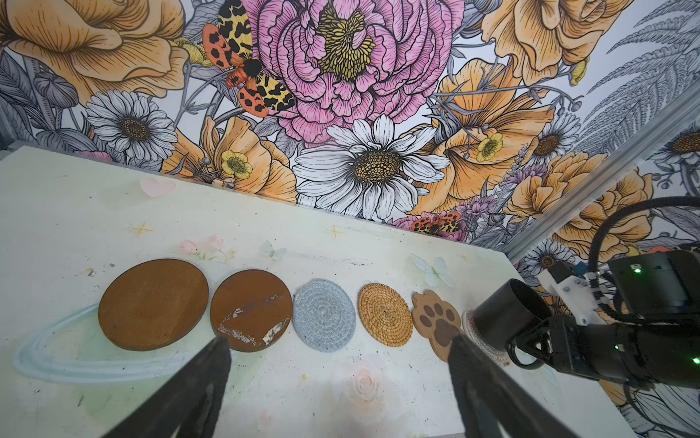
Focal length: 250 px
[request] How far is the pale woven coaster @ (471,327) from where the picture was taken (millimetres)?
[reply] 481 mm
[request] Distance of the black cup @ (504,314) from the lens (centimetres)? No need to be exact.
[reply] 43 cm
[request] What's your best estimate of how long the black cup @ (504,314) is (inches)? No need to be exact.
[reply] 5 in
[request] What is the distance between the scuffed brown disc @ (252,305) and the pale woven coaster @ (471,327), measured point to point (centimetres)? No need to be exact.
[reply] 41 cm
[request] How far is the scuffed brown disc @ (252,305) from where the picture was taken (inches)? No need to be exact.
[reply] 13 in
